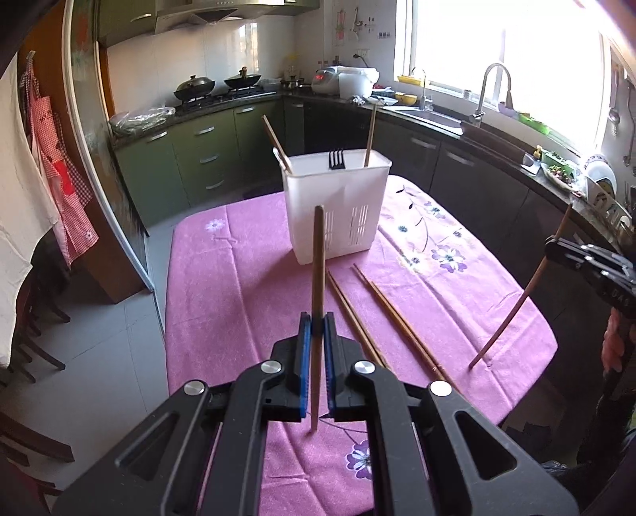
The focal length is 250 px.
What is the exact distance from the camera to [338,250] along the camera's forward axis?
38.9 cm

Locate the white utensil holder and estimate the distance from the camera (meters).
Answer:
(334, 198), 0.313 meters

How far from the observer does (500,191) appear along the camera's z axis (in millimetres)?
689

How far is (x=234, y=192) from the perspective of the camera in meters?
1.857

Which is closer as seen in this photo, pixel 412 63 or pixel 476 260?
pixel 476 260

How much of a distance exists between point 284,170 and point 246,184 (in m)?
1.746

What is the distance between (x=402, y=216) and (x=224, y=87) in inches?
81.02

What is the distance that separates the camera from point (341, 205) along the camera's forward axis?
1.062 feet

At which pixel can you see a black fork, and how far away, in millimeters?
(336, 159), 336 millimeters

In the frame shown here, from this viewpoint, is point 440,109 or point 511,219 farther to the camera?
point 440,109

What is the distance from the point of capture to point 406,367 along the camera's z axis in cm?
26.7

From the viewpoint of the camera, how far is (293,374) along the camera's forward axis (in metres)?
0.080

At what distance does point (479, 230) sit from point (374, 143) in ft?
2.172

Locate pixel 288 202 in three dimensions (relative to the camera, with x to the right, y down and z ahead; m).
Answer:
(-0.036, -0.077, 0.318)

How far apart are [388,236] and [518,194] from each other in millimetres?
647

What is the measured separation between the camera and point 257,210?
0.502 meters

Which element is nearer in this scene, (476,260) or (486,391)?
(486,391)

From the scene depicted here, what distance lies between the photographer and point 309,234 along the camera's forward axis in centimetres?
34.5

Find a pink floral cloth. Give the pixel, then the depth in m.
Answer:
[247, 254], 0.408 m

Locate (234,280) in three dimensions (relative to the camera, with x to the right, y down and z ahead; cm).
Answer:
(-12.8, 3.1, 36.9)
